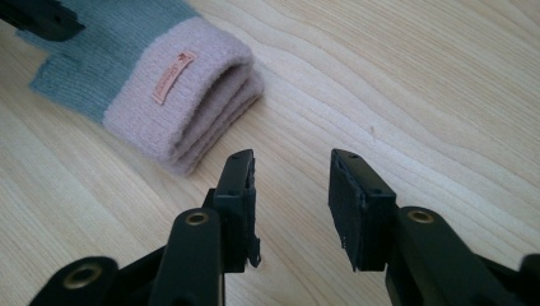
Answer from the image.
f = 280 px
<question>What distance is the pink cuff at [185, 103] from the camera at?</question>
<answer>13.6 centimeters</answer>
<question>Say the depth of the surface at [539, 157].</question>
<answer>15.8 centimeters</answer>
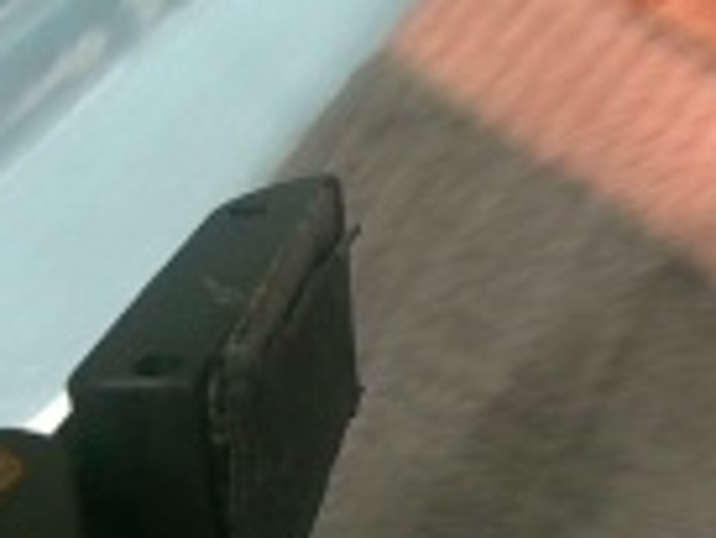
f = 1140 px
<question>What distance is the cloth at [629, 415] from the camera at?</question>
<answer>15.3 centimeters</answer>
<question>Say the depth of the surface at [378, 75].</question>
<answer>17.1 centimeters</answer>
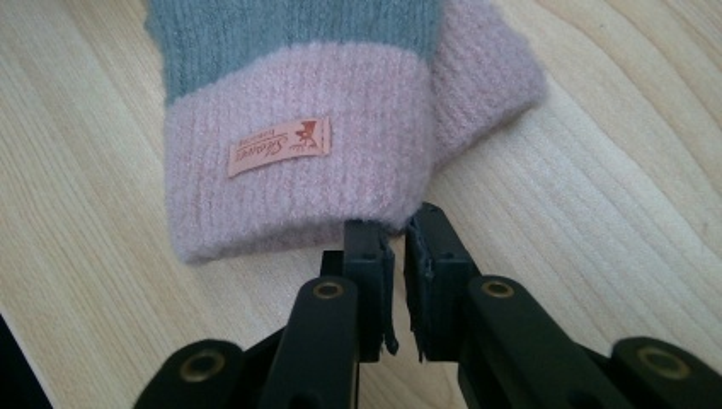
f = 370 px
<question>What distance is the pink cuff at [309, 162] from the camera at?</question>
<answer>10.3 centimeters</answer>
<question>Say the depth of the surface at [138, 21].</question>
<answer>14.2 centimeters</answer>
